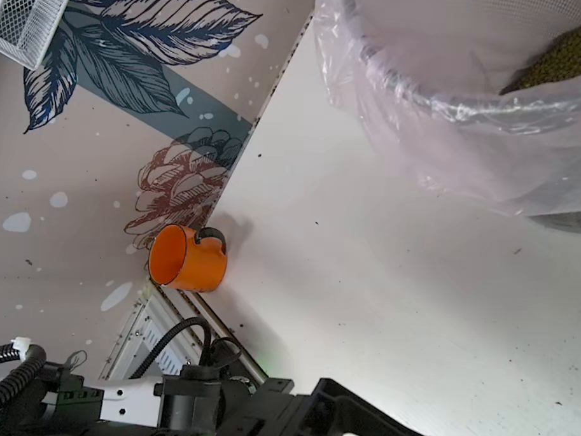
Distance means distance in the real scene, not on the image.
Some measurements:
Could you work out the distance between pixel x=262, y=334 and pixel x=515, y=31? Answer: My estimate is 0.429 m.
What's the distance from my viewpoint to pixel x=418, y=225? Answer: 0.494 m from the camera.
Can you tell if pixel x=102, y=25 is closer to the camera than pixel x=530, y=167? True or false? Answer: false
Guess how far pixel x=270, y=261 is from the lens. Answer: About 0.614 m from the camera.
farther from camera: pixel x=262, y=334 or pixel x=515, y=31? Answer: Pixel x=262, y=334 is the more distant one.
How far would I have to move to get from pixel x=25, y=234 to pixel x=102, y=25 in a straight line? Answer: I'd say 0.290 m.
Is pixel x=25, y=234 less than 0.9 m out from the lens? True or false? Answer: true
